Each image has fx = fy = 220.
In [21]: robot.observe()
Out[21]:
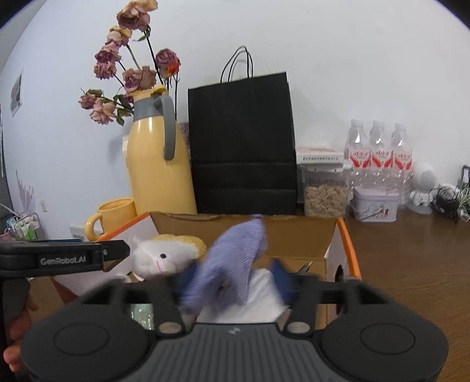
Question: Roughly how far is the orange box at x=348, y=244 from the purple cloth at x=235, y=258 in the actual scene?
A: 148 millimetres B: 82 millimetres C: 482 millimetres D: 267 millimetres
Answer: A

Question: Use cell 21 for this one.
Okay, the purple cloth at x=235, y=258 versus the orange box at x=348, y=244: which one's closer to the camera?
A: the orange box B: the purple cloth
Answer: B

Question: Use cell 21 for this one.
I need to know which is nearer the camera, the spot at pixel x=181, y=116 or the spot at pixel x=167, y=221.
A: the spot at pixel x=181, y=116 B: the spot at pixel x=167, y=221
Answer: B

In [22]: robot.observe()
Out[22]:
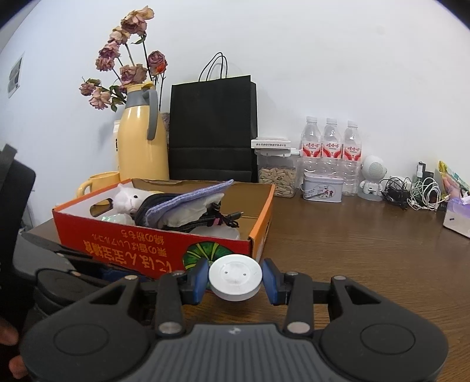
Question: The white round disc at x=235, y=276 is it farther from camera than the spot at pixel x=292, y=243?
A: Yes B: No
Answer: B

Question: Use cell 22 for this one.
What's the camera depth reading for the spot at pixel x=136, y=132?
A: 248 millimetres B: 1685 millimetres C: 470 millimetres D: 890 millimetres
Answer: C

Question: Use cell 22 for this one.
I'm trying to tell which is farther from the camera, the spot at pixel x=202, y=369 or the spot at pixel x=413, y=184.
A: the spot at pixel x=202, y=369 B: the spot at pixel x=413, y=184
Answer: B

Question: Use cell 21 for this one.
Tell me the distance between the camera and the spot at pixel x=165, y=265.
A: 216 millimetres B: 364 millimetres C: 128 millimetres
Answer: A

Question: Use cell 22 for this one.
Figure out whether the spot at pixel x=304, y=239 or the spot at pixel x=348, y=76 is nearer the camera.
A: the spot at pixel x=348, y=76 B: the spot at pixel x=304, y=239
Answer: B

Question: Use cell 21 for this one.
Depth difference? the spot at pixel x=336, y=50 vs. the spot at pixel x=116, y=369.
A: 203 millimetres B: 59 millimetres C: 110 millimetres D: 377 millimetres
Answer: D

